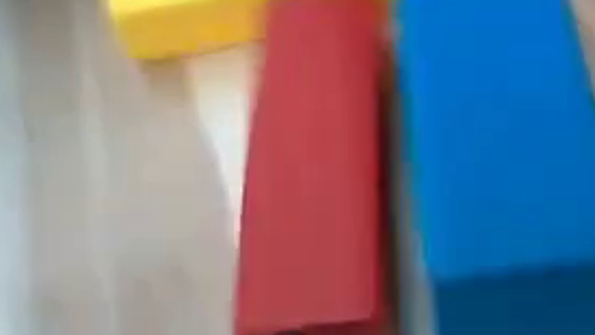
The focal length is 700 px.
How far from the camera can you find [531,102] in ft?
0.343

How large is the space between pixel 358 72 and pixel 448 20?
2.3 cm

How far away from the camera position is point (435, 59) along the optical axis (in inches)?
4.48

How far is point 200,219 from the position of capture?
14.0 cm

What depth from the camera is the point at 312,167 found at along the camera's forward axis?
12.4 centimetres

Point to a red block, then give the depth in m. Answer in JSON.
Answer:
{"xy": [312, 163], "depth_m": 0.125}

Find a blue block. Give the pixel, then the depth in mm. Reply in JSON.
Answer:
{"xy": [507, 154], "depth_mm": 100}

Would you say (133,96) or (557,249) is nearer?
(557,249)

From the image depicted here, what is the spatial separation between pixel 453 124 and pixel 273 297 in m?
0.039

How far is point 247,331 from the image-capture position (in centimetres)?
11.0

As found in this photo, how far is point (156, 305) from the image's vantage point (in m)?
0.131

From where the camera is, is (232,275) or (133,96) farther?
(133,96)

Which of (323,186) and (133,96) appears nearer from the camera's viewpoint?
(323,186)

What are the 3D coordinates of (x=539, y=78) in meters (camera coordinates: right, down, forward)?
(0.038, -0.014, 0.107)

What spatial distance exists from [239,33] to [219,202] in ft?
0.140

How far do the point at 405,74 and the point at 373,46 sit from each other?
2.9cm

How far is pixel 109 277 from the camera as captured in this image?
0.448ft

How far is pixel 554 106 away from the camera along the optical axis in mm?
103

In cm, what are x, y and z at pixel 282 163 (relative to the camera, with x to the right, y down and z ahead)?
(-0.2, -0.1, 12.6)
